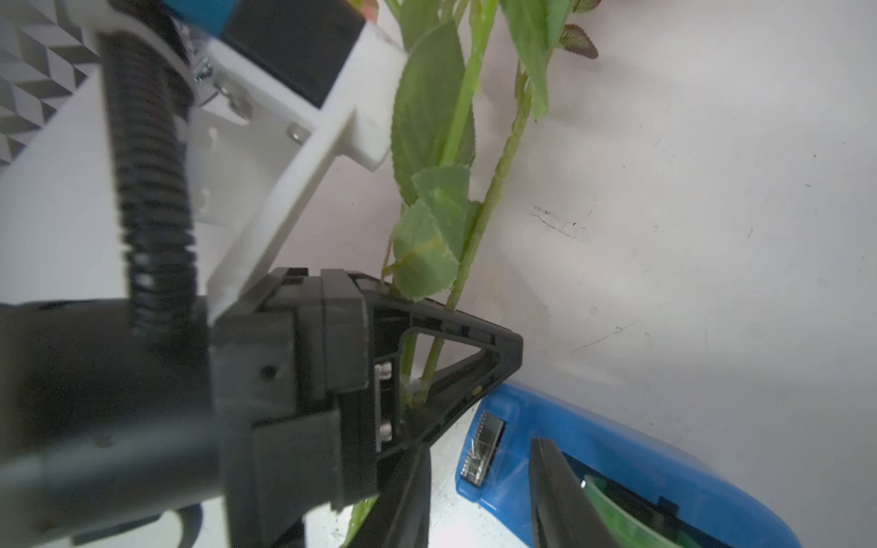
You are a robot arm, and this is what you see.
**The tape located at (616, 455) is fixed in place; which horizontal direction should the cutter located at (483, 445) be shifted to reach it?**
Right

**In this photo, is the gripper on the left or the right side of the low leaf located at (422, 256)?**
Right

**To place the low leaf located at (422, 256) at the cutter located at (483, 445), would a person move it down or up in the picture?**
Down

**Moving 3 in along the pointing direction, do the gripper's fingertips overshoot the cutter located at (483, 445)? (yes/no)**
Yes

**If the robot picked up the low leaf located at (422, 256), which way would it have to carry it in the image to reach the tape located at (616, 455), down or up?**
Down

